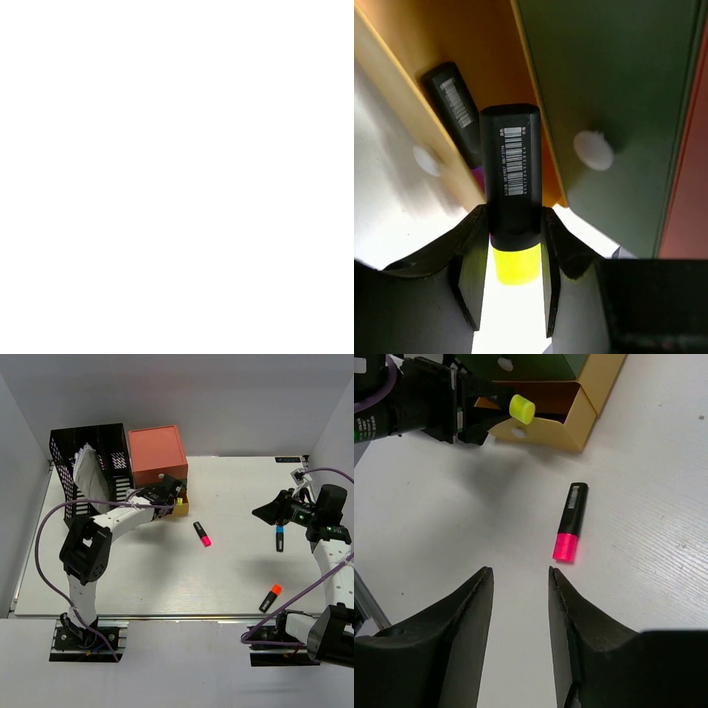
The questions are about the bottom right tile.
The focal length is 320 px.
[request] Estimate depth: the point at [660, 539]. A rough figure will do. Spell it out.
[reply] Thirty-five centimetres.
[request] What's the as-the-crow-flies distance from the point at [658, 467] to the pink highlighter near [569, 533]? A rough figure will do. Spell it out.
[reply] Thirteen centimetres.
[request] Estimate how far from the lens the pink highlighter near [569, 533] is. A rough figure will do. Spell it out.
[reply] Thirty-nine centimetres.
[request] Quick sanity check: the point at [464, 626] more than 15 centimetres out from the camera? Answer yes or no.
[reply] No.
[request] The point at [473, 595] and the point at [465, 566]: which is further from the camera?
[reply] The point at [465, 566].
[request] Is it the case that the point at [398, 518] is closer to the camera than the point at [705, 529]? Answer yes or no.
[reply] No.
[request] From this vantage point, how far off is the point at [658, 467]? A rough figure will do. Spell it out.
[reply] Thirty-eight centimetres.
